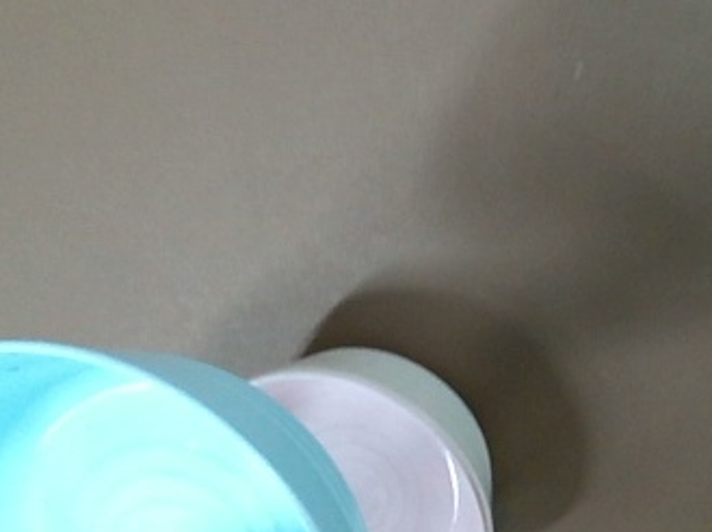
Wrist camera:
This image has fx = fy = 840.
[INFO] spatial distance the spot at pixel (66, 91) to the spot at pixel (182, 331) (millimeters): 102
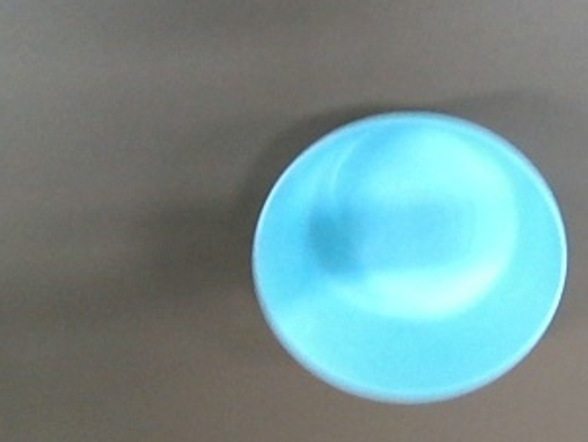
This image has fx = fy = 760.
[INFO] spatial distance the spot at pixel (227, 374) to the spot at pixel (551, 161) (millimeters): 184
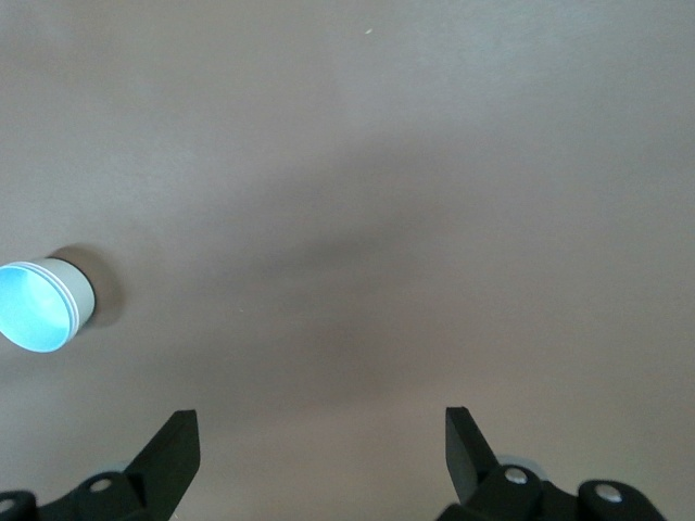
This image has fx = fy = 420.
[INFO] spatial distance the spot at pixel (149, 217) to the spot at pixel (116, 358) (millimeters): 236
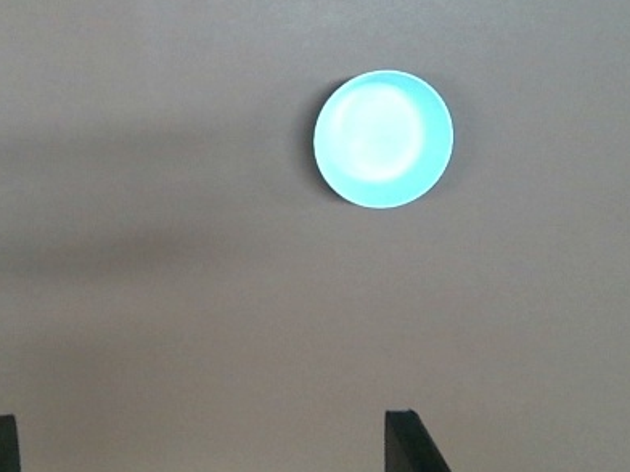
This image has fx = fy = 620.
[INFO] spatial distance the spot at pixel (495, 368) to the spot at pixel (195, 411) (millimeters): 313
